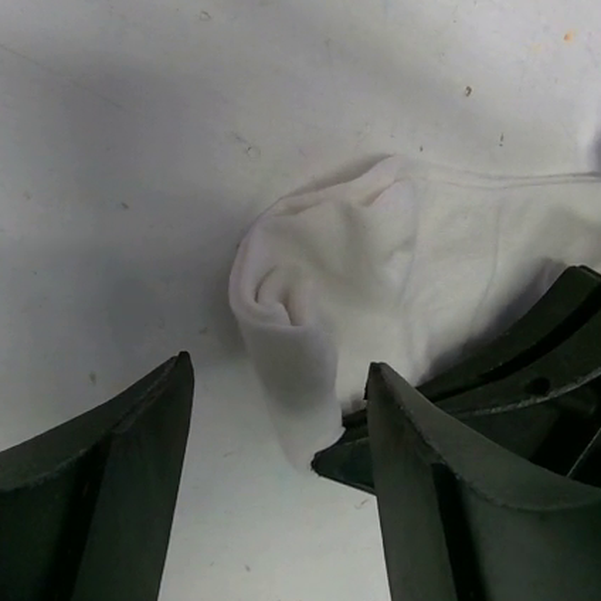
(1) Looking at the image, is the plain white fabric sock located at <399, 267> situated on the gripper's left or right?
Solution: Right
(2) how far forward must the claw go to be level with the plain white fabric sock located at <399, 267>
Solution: 0.051 metres
